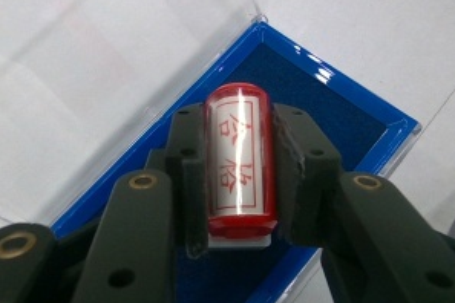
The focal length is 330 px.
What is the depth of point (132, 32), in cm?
17.9
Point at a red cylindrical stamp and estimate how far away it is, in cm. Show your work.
Location: (239, 178)
Endpoints: (237, 83), (243, 237)
Apparent size = √((243 − 237)² + (237 − 83)²) = 154 px
Real size ≈ 4.9 cm
Distance from the camera = focal length × real size / apparent size = 330 × 4.9 / 154 = 10.5 cm
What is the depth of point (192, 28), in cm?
17.7
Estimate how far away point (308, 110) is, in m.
0.140
